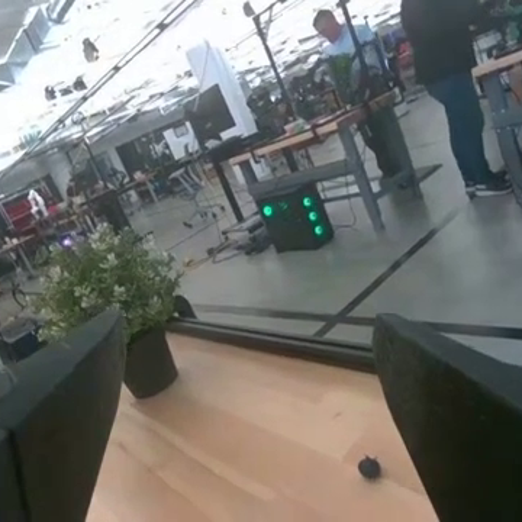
Is the bushy potted plant at (112,273) located at the right of the gripper, in this picture? (Y/N)
Answer:
N
Along the tool's pointing axis, how far past the tip is the bushy potted plant at (112,273)? Round it. Say it as you would aloud.
Answer:
thirty-nine centimetres
